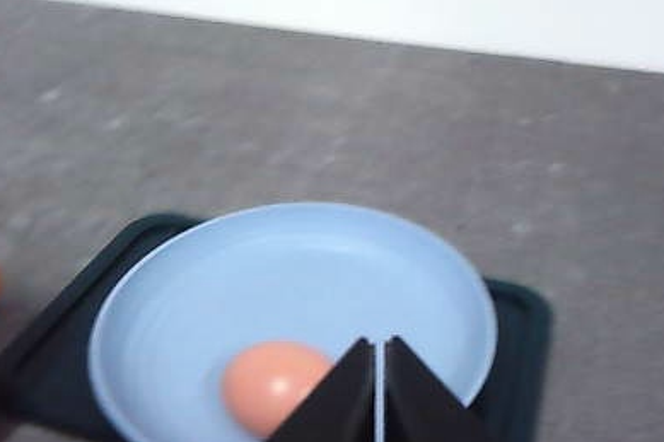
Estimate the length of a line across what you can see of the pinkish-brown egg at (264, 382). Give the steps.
True size: about 4.4 cm
Opposite edges: (233, 416), (301, 343)
Apparent size = sqrt((301 - 233)^2 + (416 - 343)^2) = 100 px
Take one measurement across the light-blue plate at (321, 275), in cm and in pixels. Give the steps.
True size: about 19.9 cm
Opposite edges: (92, 387), (474, 270)
Apparent size = sqrt((474 - 92)^2 + (387 - 270)^2) = 400 px
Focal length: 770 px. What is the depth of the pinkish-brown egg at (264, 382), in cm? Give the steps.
Distance from the camera = focal length * true size / apparent size = 770 * 4.4 / 100 = 33.9 cm
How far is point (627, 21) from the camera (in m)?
0.709
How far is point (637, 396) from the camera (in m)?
0.394
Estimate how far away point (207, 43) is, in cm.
75.6
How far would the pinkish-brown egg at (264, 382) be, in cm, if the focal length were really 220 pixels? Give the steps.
Distance from the camera = focal length * true size / apparent size = 220 * 4.4 / 100 = 9.7 cm
